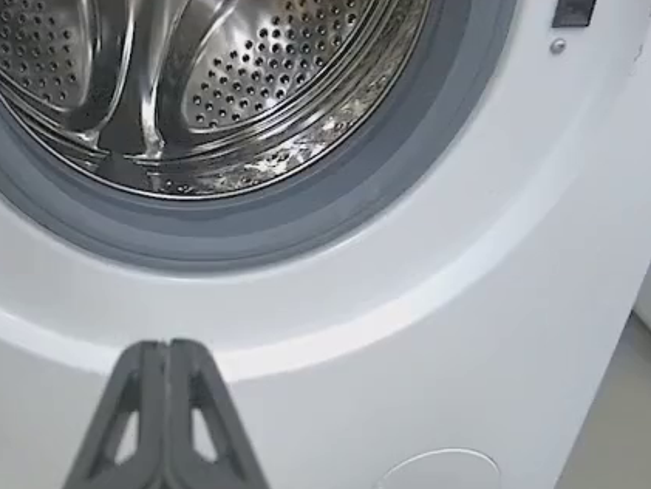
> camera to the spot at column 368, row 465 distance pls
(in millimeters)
Maybe 615mm.
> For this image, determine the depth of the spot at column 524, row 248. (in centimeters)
53.6cm, roughly.
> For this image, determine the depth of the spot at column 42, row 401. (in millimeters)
Maybe 506mm.
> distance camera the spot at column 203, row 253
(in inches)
Maybe 19.8in.
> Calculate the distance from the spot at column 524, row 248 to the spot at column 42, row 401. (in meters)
Estimated: 0.348m.
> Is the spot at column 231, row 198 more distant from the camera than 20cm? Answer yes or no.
yes
